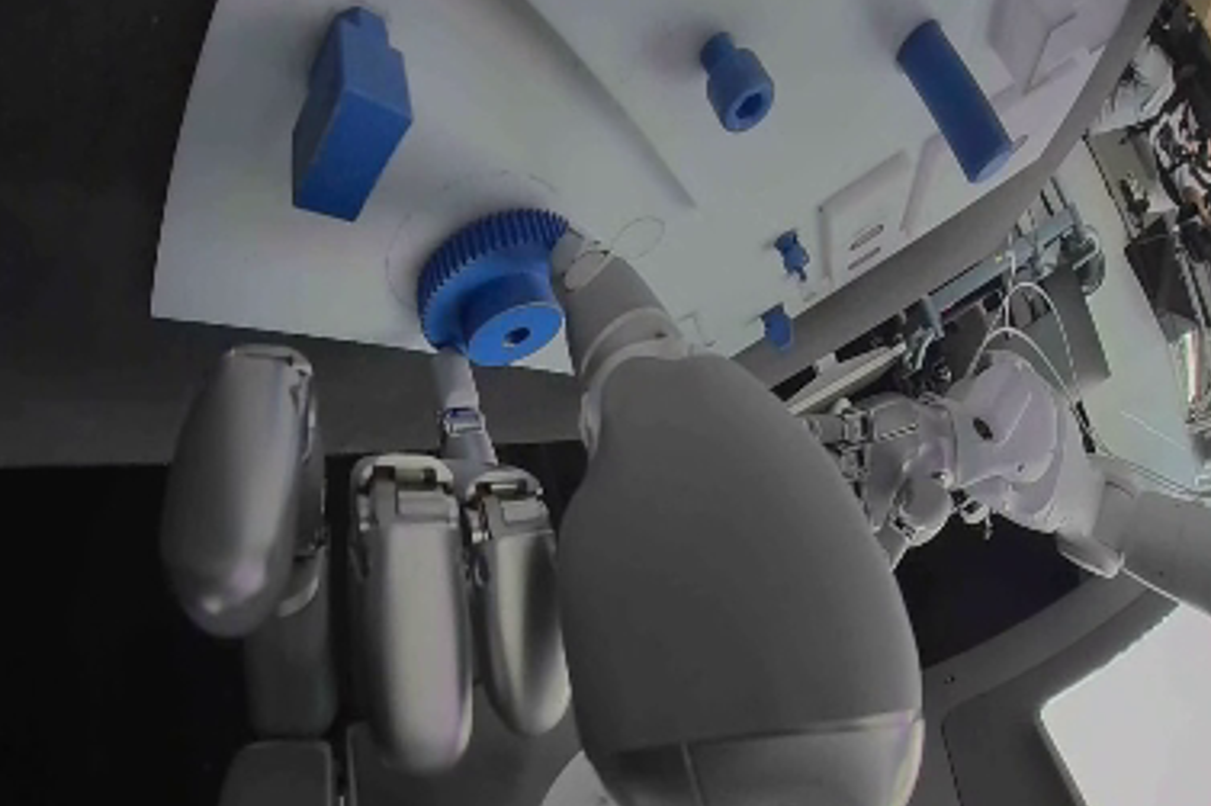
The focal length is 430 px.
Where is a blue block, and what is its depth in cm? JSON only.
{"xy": [345, 113], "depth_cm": 5.1}
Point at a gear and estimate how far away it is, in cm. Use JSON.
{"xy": [489, 280], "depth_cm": 13.1}
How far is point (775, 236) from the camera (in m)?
0.20
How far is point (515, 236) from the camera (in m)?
0.12
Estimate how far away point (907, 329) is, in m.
1.29
